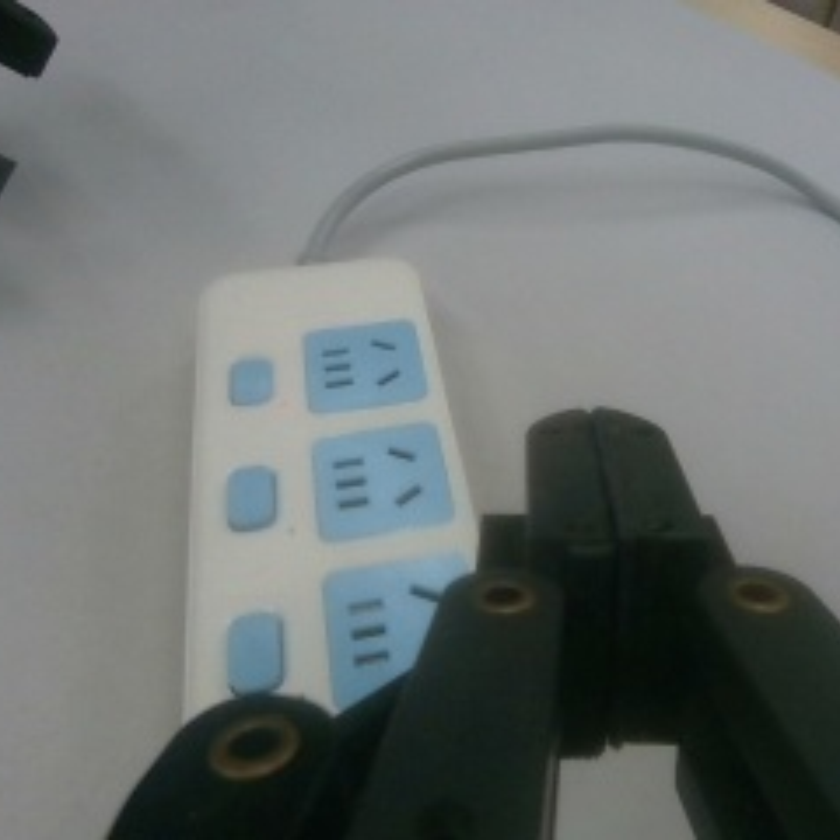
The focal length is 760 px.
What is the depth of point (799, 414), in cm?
26.4
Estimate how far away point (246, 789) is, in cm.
5.3
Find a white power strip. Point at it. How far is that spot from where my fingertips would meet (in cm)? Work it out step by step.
Where the fingertips would meet: pixel (580, 464), depth ≈ 11.2 cm
White power strip: pixel (334, 516), depth ≈ 19.3 cm
Forward = object depth − fingertip depth = 19.3 − 11.2 = 8.1 cm
Right of the fingertips ≈ -5.6 cm
Down from the fingertips ≈ 1.8 cm
Distance = √(forward² + right² + down²) = √(8.1² + (-5.6)² + 1.8²) = 10.0 cm
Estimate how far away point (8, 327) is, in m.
0.27
